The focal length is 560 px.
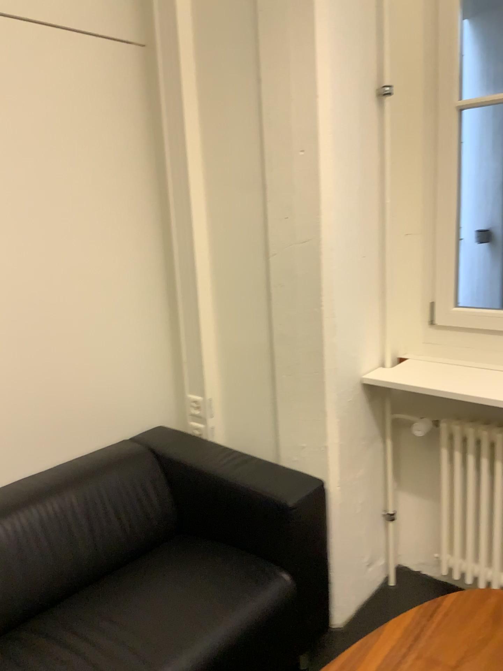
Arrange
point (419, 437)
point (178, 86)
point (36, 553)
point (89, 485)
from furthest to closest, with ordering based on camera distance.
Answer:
point (419, 437)
point (178, 86)
point (89, 485)
point (36, 553)

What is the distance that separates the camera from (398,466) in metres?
2.19

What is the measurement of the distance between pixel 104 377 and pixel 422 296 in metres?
1.27

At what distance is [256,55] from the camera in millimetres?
1850

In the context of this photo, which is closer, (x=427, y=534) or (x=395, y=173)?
(x=395, y=173)

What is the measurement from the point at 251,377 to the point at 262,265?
44 centimetres

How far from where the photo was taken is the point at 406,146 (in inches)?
78.6

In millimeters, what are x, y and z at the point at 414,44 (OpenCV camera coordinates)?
(576, -998, 1970)

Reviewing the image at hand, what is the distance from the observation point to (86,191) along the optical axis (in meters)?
2.01

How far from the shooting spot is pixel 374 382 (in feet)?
6.54

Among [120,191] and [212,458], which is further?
[120,191]

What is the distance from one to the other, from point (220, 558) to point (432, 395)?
0.90 metres

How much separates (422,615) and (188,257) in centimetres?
141

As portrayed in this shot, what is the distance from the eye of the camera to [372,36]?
1.82 m

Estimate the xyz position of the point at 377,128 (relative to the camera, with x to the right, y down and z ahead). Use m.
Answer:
(0.43, -0.68, 1.91)

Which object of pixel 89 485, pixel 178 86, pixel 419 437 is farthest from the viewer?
pixel 419 437

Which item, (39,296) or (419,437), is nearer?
(39,296)

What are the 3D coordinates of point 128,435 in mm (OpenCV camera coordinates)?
(-489, 428, 2240)

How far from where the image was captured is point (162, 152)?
216cm

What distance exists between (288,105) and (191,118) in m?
0.41

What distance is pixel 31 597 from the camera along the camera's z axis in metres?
1.62

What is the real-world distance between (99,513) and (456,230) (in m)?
1.66

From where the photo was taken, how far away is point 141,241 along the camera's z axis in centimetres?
221
